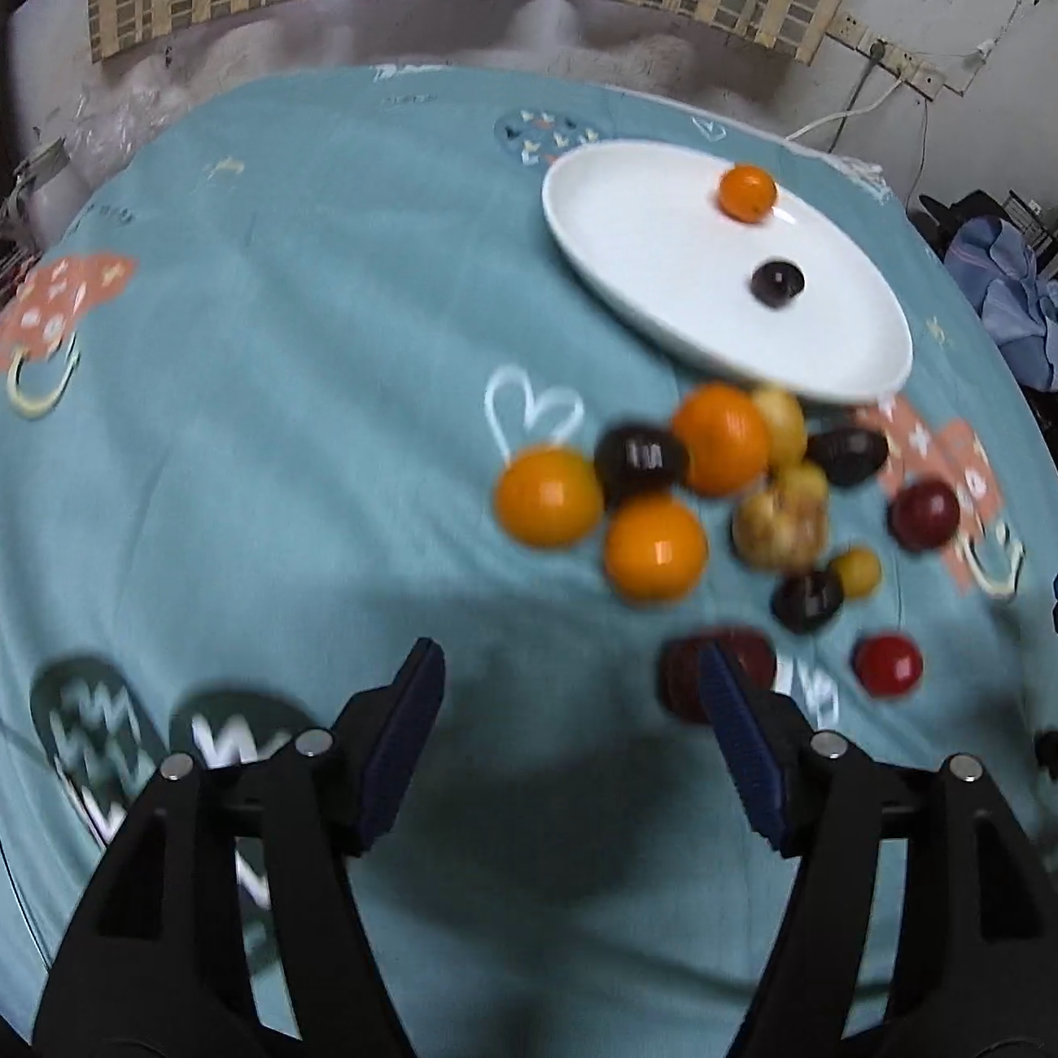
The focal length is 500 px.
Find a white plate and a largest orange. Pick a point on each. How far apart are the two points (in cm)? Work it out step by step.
White plate: at (635, 218), depth ≈ 28.7 cm
Largest orange: at (721, 427), depth ≈ 18.4 cm
Difference in the image plane ≈ 16.3 cm
Depth difference = 28.7 − 18.4 = 10.3 cm
Total distance = √(difference in the image plane² + depth difference²) = √(16.3² + 10.3²) = 19.3 cm
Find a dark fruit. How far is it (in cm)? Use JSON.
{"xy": [852, 453], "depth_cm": 20.4}
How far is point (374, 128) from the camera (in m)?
0.289
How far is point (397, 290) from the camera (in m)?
0.224
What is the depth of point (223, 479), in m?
0.167
